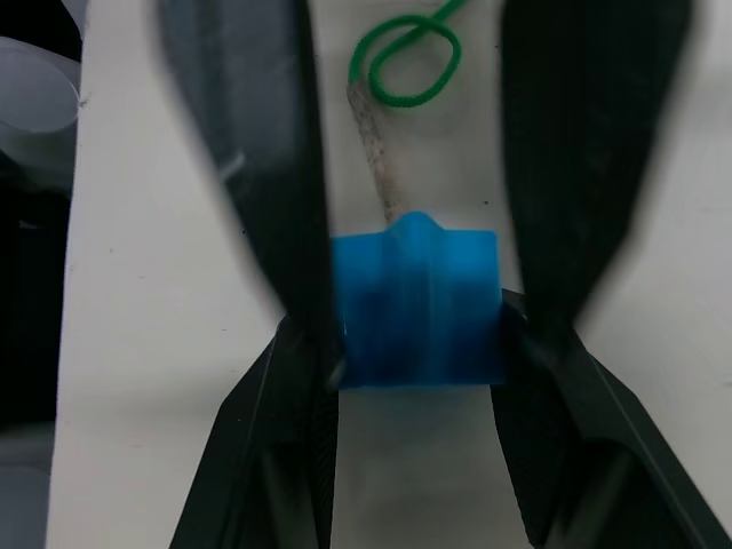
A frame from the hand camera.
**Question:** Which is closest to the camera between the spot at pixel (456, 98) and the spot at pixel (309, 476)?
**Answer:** The spot at pixel (309, 476).

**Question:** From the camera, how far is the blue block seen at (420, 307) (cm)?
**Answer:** 7.6 centimeters.

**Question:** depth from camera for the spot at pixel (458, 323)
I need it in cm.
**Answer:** 7.7 centimeters.

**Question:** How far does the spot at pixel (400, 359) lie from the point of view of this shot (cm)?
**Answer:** 7.6 centimeters.

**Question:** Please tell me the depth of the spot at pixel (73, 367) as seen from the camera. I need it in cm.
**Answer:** 10.0 centimeters.

